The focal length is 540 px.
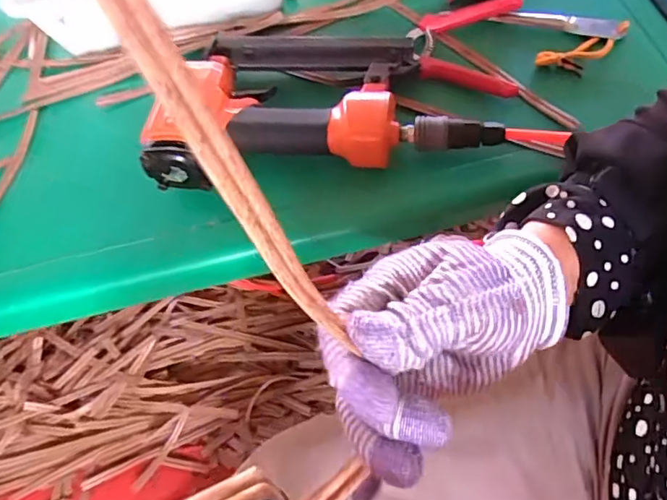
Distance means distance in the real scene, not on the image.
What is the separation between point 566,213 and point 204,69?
0.33 m

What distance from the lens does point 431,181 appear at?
0.43m

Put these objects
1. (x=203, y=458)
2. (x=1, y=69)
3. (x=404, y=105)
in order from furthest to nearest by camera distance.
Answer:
1. (x=203, y=458)
2. (x=1, y=69)
3. (x=404, y=105)

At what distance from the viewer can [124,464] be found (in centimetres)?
83.9

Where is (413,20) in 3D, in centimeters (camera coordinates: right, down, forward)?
(8.2, -23.3, 51.7)

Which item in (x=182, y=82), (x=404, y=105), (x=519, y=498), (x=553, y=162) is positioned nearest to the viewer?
(x=182, y=82)

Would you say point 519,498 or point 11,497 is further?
point 11,497

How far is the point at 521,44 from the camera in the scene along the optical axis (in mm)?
481

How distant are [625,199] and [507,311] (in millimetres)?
109

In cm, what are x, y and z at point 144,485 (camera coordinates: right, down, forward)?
(-26.0, 32.6, 83.2)

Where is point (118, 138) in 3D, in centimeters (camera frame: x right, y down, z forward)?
(-19.7, -10.7, 51.8)

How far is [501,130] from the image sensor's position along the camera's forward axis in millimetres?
407

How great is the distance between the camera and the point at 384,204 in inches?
17.20

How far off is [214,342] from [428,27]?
1.994 ft

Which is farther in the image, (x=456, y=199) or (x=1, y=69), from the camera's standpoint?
(x=1, y=69)

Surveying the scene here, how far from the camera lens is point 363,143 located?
1.368 feet

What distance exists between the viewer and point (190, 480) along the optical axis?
817 mm

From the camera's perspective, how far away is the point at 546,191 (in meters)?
0.28

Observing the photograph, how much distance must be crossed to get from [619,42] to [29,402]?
0.92 metres

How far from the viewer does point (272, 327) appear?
88.8 cm

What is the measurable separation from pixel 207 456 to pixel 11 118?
1.718 feet

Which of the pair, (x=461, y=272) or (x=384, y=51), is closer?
(x=461, y=272)

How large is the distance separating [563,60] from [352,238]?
0.811ft
